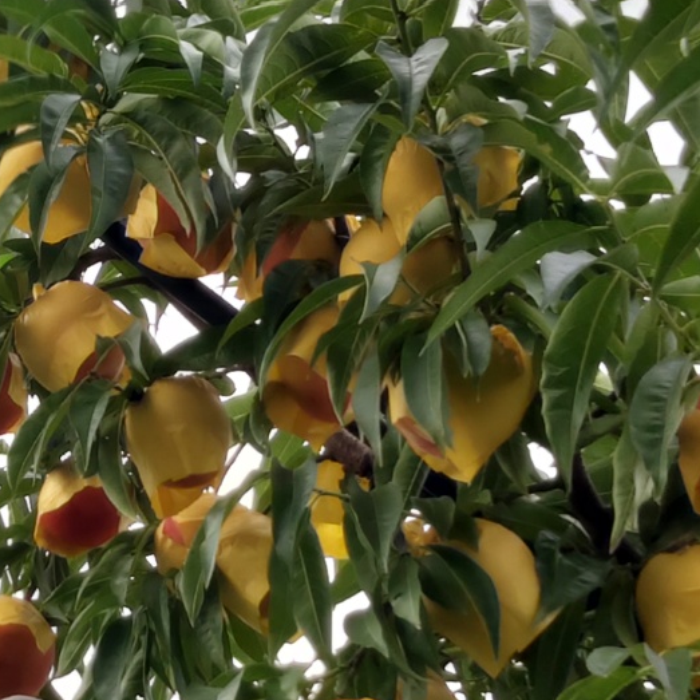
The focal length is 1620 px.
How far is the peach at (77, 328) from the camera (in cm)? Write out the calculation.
Opposite edges: (101, 289), (31, 377)
Real span ~ 6.7 cm
Span in the image = sqrt((101 - 31)**2 + (377 - 289)**2) = 112 px
Depth = focal length * real span / span in the image = 1620 * 6.7 / 112 = 96.9 cm
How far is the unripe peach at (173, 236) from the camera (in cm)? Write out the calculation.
Opposite edges: (128, 215), (224, 264)
Real span ~ 6.6 cm
Span in the image = sqrt((224 - 128)**2 + (264 - 215)**2) = 108 px
Depth = focal length * real span / span in the image = 1620 * 6.6 / 108 = 99.0 cm
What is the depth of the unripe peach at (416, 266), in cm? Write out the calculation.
Opposite edges: (342, 250), (457, 276)
Real span ~ 5.9 cm
Span in the image = sqrt((457 - 342)**2 + (276 - 250)**2) = 118 px
Depth = focal length * real span / span in the image = 1620 * 5.9 / 118 = 81.0 cm
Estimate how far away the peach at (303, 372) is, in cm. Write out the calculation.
Opposite edges: (318, 309), (320, 448)
Real span ~ 8.0 cm
Span in the image = sqrt((320 - 318)**2 + (448 - 309)**2) = 139 px
Depth = focal length * real span / span in the image = 1620 * 8.0 / 139 = 93.2 cm
